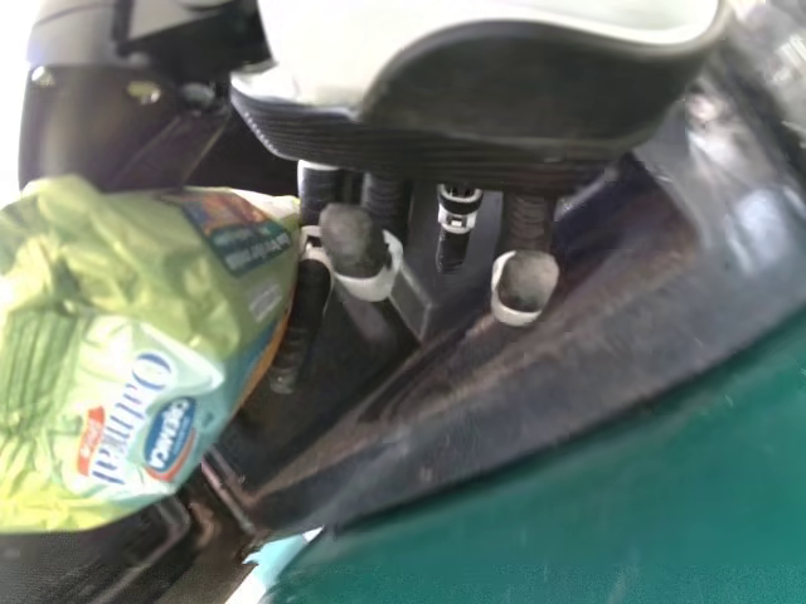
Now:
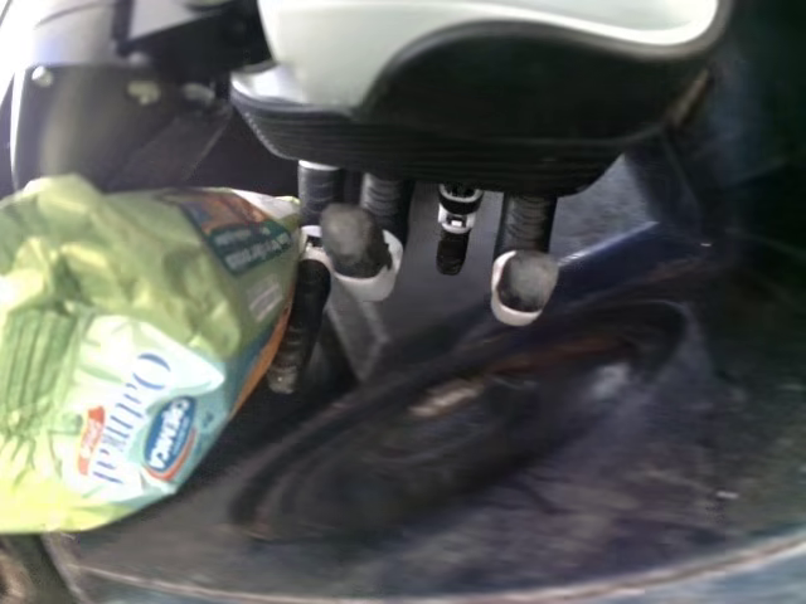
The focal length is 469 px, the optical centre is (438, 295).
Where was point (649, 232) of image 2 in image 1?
[615, 178]
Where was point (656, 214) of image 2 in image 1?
[618, 163]
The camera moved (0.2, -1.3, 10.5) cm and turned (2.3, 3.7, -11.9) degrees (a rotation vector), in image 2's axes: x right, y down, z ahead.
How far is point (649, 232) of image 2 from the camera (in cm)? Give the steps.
Match in image 1: (615, 178)
Lens distortion: too large to triangulate
Depth by eye: about 31.7 cm
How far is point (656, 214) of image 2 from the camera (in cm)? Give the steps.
Match in image 1: (618, 163)
Lens distortion: too large to triangulate
Depth by eye: about 31.2 cm
